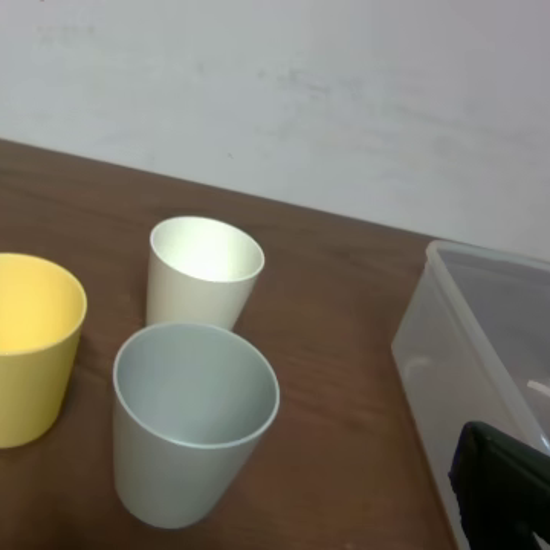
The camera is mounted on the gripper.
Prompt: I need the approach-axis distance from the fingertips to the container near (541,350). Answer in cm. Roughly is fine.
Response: 27cm or so.

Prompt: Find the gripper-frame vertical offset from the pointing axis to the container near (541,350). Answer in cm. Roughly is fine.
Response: Shift 16cm down.

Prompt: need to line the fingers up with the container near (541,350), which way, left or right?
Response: Right, that's it.

